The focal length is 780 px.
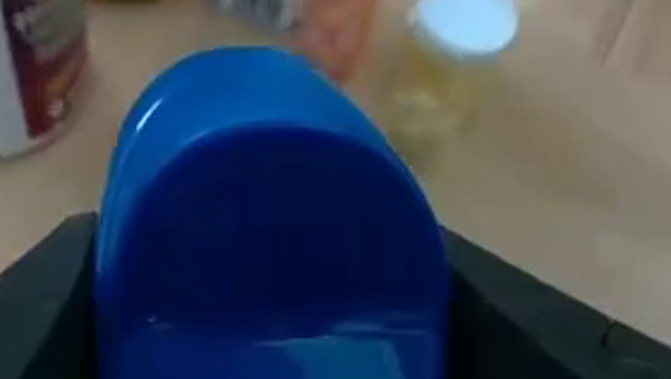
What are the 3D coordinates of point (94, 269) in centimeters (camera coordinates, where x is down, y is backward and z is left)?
(0.9, -8.6, 2.7)

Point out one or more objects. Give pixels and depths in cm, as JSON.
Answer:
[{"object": "blue cap", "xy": [267, 262], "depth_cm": 8.8}]

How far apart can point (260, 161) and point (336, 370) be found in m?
0.025

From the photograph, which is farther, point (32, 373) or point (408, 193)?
point (408, 193)

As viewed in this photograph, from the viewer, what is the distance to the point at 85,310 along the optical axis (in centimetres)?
8.1

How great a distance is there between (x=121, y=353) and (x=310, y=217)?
26 millimetres

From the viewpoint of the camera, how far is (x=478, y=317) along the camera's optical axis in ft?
0.281

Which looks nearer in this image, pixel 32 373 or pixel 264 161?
pixel 32 373

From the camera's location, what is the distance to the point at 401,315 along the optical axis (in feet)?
0.303

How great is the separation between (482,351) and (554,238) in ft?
0.622

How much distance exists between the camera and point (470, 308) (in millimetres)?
87

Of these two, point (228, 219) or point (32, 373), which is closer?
point (32, 373)

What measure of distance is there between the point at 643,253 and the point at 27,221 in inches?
7.69

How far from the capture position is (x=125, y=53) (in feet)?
0.893

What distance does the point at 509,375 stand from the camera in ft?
0.264

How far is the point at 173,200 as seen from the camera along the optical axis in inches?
3.29

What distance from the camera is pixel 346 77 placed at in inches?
11.00

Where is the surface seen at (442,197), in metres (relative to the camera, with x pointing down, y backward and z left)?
(0.002, -0.267, -0.034)
